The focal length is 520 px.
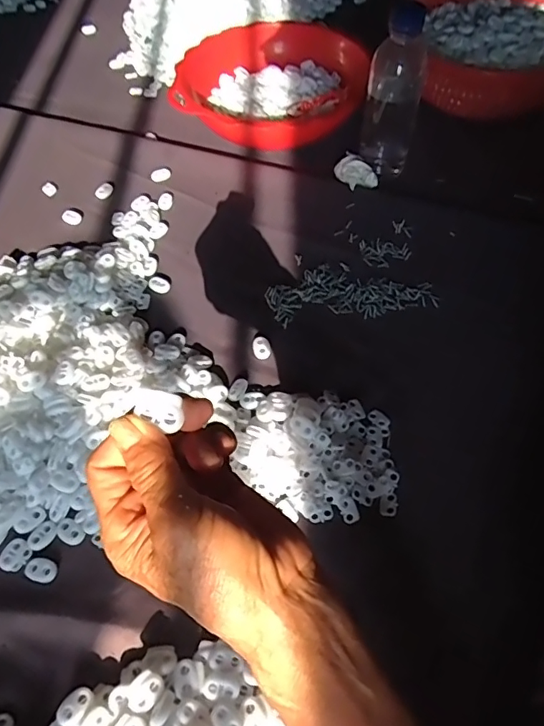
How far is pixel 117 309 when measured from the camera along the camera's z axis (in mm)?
494

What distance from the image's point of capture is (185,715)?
309 mm

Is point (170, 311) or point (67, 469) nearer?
point (67, 469)

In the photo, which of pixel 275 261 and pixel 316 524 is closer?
pixel 316 524

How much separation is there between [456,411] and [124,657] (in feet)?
1.039

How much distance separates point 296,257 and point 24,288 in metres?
0.263

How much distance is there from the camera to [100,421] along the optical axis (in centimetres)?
41.3

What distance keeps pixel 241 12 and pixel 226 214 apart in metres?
0.431

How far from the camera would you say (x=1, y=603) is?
1.177ft

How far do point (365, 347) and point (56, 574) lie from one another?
0.306 meters

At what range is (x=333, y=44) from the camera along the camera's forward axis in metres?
0.681

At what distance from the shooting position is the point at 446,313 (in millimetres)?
497

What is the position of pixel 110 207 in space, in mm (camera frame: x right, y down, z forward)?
(-183, -177, 591)

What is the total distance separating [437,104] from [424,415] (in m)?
0.439

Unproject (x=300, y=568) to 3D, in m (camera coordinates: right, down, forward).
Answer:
(0.012, 0.087, 0.221)

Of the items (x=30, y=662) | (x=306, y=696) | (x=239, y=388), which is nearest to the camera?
(x=306, y=696)

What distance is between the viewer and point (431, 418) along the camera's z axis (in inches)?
17.54

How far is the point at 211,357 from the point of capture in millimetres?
473

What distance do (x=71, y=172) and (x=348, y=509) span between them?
508 millimetres

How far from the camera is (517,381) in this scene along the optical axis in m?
0.467

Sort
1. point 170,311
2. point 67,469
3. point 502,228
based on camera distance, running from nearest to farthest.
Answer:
point 67,469, point 170,311, point 502,228

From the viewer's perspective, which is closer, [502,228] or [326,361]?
[326,361]

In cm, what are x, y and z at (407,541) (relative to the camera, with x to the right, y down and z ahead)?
(9.9, 13.0, 37.8)
